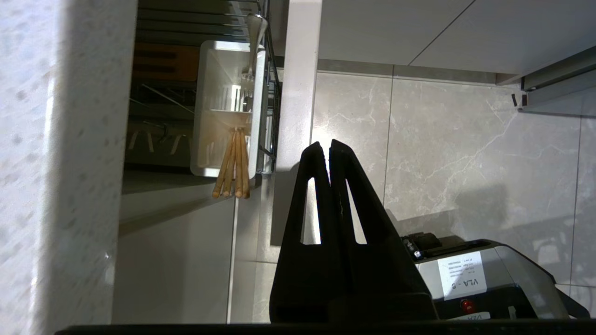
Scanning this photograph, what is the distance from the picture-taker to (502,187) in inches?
36.37

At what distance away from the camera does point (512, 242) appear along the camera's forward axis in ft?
3.041

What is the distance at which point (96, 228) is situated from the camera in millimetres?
110

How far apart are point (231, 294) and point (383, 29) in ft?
1.979

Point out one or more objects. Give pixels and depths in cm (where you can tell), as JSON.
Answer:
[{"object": "slim pale handle", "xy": [253, 42]}, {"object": "copper-brown strip", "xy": [163, 62], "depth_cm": 36.8}, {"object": "wire basket", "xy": [272, 93]}]

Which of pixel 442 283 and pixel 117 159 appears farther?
pixel 442 283

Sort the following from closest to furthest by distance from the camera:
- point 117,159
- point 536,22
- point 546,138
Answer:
point 117,159 → point 536,22 → point 546,138

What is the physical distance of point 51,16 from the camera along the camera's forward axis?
0.285 feet

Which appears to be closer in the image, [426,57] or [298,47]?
[298,47]

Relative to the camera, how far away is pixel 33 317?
0.084m

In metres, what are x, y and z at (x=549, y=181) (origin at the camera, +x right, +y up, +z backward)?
(0.798, -0.026, -0.919)

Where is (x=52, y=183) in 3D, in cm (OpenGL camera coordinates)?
(-6.8, -0.3, -8.8)

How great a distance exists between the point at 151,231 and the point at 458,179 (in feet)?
3.068

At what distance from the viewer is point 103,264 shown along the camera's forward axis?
0.115 metres

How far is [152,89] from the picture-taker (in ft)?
1.284

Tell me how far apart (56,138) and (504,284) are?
33.60 inches

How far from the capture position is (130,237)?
202 millimetres

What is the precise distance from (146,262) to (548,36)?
0.840 m
